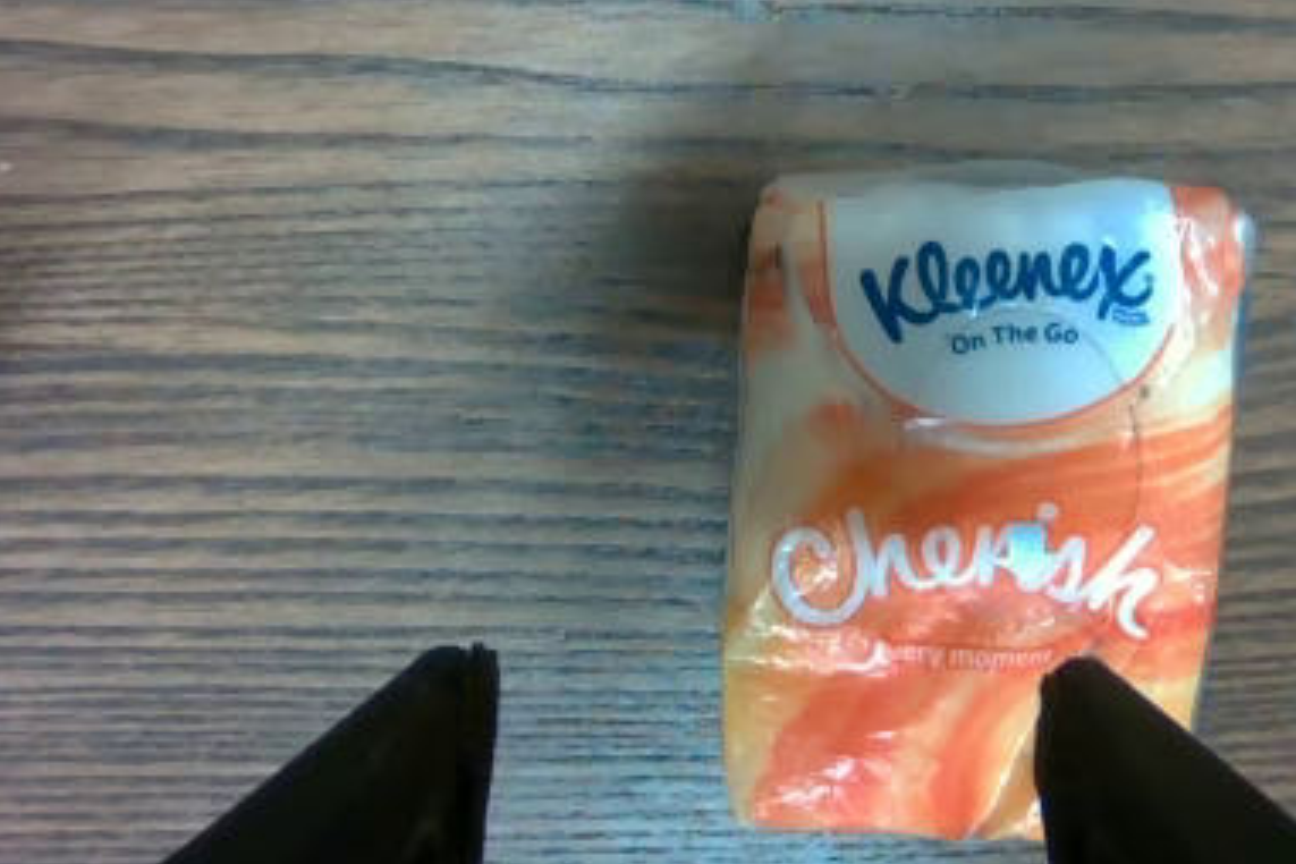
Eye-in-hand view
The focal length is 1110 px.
estimated width of the tissue pack (centimetres): 5.2
the tissue pack depth from viewpoint (centimetres): 11.6
physical length of the tissue pack (centimetres): 7.5
